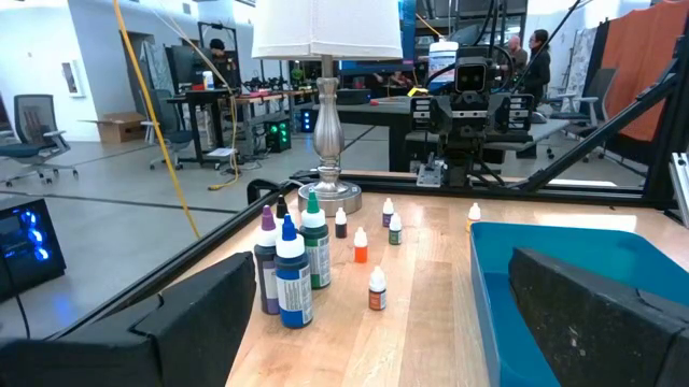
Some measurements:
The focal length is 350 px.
how far in front of the tool tip is the teal tray near (614, 253), along the approach
Reply in plain English.
Estimated 25.0 cm.

how far in front of the tool tip is the lamp near (307, 30), along the approach
Reply in plain English.
Estimated 42.2 cm.

how far in front of the tool tip is the small bottle near (377, 285), along the approach
Reply in plain English.
Estimated 23.0 cm.

What lateral offset do the fingertips have to make up to be aligned with the lamp near (307, 30)? Reply in plain English.
6.6 cm to the left.

Relative to my gripper, is the teal tray near (614, 253) on the left or the right? Reply in plain English.
Right, judging by the image.

